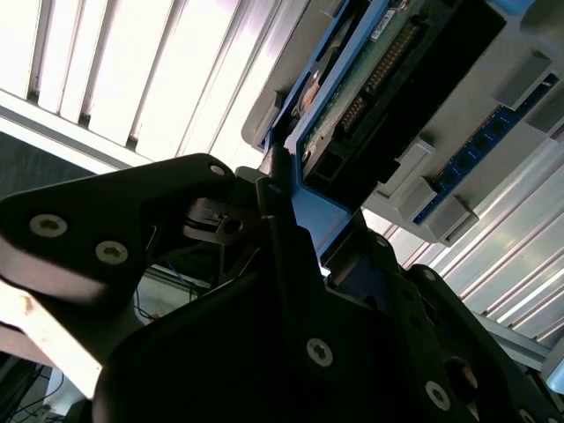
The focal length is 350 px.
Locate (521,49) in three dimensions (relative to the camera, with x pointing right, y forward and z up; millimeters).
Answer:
(163, 235, 109)

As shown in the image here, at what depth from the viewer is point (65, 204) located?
0.07 meters

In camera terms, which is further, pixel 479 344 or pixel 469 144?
pixel 469 144

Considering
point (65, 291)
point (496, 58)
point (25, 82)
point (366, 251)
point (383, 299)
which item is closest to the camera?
point (65, 291)

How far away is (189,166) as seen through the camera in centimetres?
10.3

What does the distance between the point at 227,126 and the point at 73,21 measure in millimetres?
127

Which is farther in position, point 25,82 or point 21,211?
point 25,82

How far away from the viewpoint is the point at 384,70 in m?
0.11

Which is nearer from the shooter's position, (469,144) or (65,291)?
(65,291)

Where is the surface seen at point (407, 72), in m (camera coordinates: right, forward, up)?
(0.039, 0.106, 0.042)

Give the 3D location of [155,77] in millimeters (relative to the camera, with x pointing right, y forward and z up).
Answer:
(-94, 259, 98)

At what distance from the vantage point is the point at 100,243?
0.225 ft

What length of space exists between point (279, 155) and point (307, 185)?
2.6 centimetres

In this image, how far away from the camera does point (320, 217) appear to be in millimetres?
130

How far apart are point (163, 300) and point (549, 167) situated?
4.286ft

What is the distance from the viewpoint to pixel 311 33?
23.4cm

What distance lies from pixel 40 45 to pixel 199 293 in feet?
3.59

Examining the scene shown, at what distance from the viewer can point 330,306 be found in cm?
7.7

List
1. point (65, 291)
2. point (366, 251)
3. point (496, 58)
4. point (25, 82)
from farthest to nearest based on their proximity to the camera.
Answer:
1. point (25, 82)
2. point (496, 58)
3. point (366, 251)
4. point (65, 291)

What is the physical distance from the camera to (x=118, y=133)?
0.28 meters

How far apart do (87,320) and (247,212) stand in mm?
54

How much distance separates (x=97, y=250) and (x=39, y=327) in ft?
0.06

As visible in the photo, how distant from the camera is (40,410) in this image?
5.911 ft
